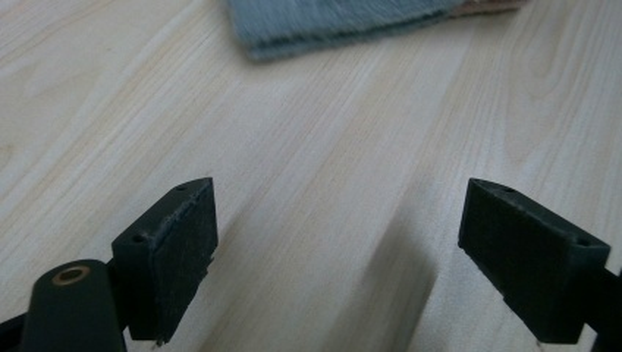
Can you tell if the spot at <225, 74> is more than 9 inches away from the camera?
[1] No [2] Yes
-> [1] No
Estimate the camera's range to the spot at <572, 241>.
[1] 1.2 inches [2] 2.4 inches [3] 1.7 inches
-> [2] 2.4 inches
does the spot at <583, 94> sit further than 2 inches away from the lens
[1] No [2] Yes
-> [2] Yes
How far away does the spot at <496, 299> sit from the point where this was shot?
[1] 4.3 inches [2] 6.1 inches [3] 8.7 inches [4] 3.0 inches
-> [1] 4.3 inches
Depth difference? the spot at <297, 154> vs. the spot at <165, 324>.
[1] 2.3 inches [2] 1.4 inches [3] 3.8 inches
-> [1] 2.3 inches
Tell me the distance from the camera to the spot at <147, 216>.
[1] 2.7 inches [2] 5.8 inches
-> [1] 2.7 inches
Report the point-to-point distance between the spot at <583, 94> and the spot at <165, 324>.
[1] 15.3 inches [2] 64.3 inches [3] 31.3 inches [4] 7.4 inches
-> [4] 7.4 inches
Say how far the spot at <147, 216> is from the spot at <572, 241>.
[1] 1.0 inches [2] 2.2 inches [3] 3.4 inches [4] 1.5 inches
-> [3] 3.4 inches
